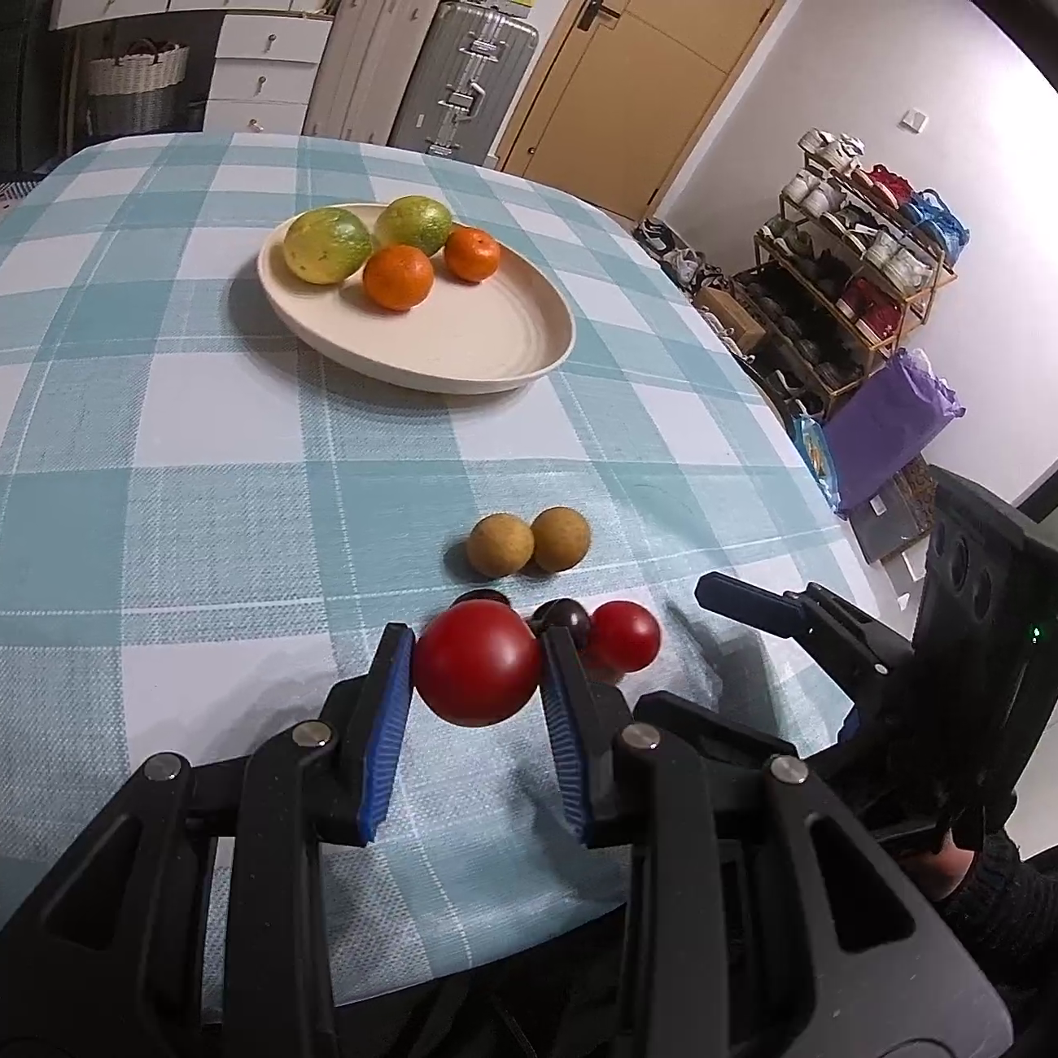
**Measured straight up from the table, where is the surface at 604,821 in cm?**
10.4 centimetres

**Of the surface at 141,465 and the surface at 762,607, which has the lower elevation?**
The surface at 141,465

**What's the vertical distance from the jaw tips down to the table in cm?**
5.3 centimetres

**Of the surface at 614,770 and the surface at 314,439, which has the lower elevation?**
The surface at 314,439

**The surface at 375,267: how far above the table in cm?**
3.1 centimetres

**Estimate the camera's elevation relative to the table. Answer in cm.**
17.1 centimetres

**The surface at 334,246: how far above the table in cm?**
3.8 centimetres

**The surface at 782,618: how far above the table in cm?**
4.0 centimetres

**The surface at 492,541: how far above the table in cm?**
2.0 centimetres

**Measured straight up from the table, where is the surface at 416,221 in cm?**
4.2 centimetres

